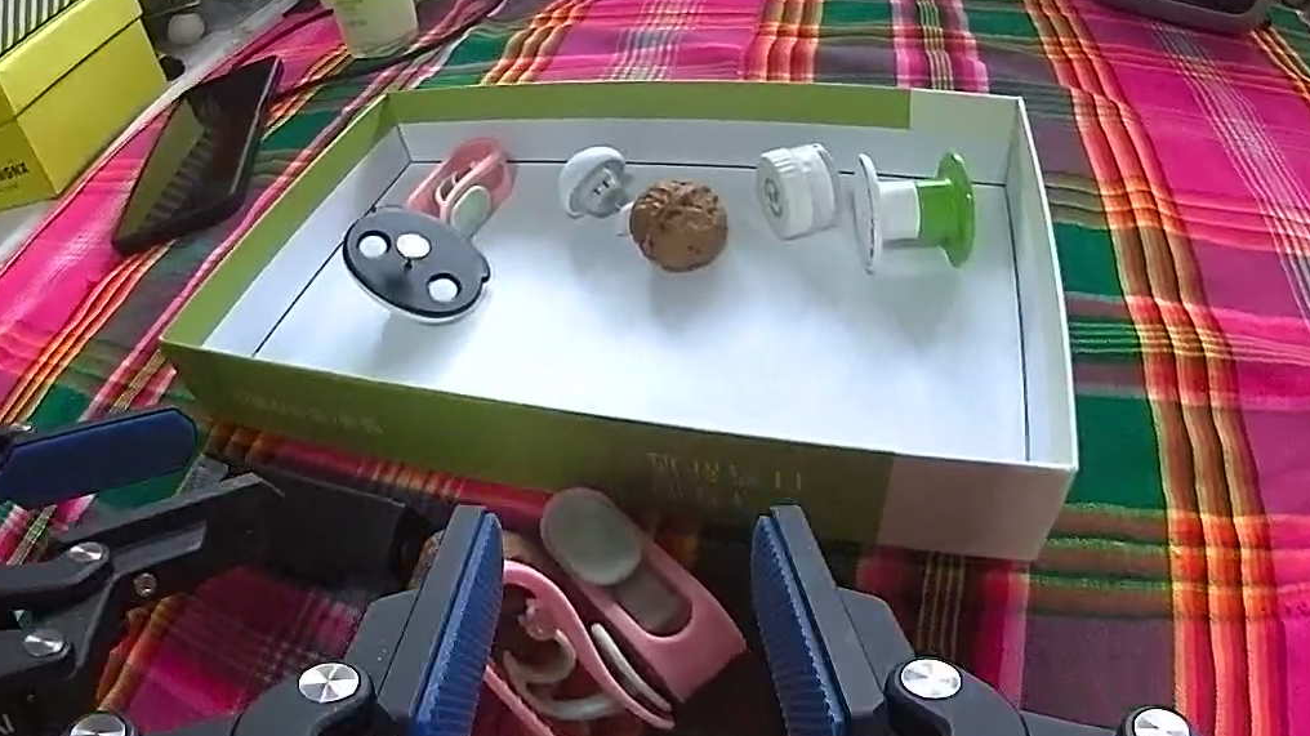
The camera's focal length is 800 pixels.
If I put my fingers on the right side of the pink clip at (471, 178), from the camera's view, are they between the pink clip and the walnut? yes
If the hand sits mid-frame, which side of it, left or right, has less room to spare because of the shallow box at (908, 400)? right
One person says the pink clip is left of the walnut in the camera view; another says right. Which word did the correct person use: right or left? left
